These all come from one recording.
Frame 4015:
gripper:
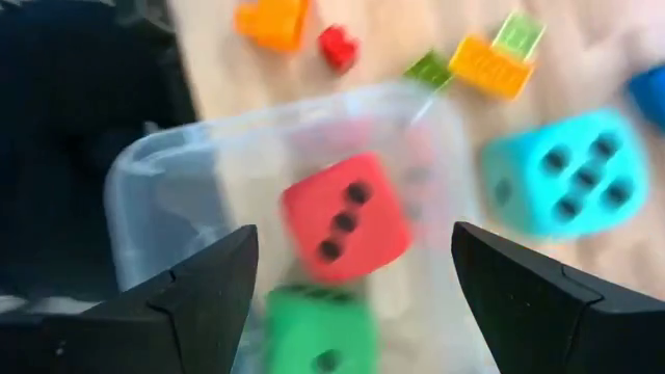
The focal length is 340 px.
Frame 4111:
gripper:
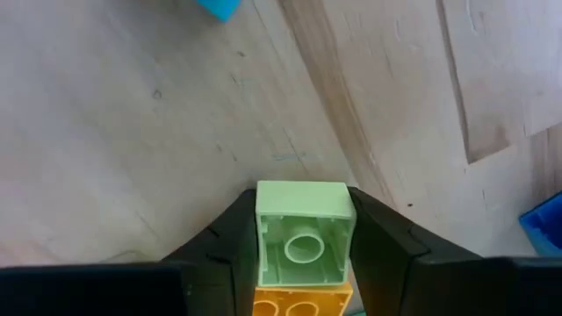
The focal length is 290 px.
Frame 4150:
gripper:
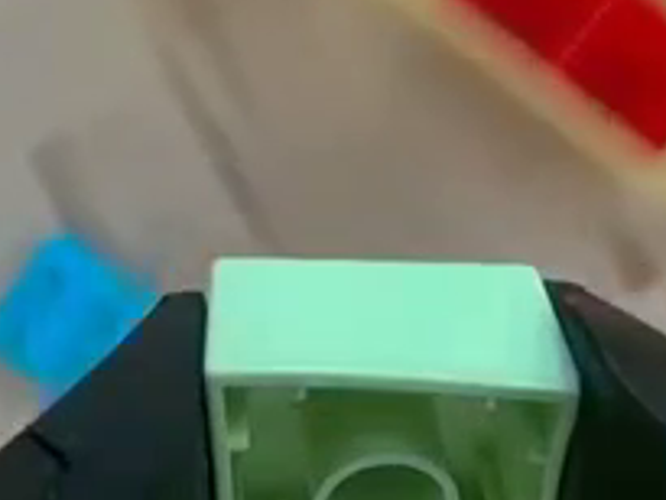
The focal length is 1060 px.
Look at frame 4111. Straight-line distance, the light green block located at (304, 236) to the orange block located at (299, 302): 3cm.
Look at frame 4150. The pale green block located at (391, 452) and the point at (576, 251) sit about 20cm from each other.
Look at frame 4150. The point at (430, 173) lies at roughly 28cm from the camera.
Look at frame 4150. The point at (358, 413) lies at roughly 9cm from the camera.
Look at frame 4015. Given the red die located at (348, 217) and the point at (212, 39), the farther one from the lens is the point at (212, 39).
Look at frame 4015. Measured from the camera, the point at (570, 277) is 7cm away.
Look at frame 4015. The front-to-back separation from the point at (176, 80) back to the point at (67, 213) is 21cm.
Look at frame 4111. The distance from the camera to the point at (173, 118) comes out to 9cm.
